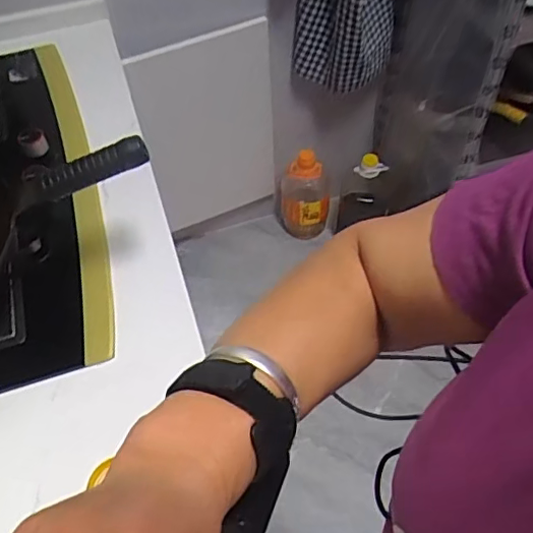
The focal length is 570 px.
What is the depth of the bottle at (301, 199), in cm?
171.1
